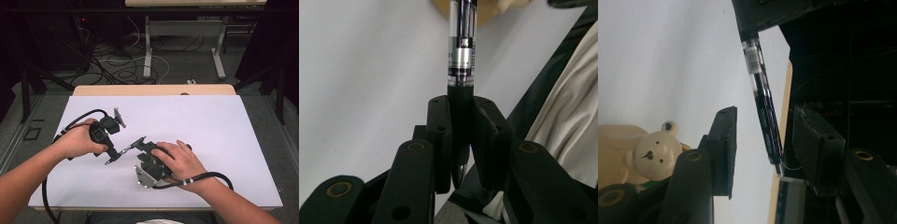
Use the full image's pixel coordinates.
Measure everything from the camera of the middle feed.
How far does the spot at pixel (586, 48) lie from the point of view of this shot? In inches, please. 11.7 inches
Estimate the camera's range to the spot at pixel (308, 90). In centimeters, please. 19.9 centimeters
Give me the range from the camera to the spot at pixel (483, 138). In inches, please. 3.5 inches
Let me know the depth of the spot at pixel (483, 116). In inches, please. 3.5 inches
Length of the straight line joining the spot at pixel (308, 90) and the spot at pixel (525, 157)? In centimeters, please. 20.4 centimeters
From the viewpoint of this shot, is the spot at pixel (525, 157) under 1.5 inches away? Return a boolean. false
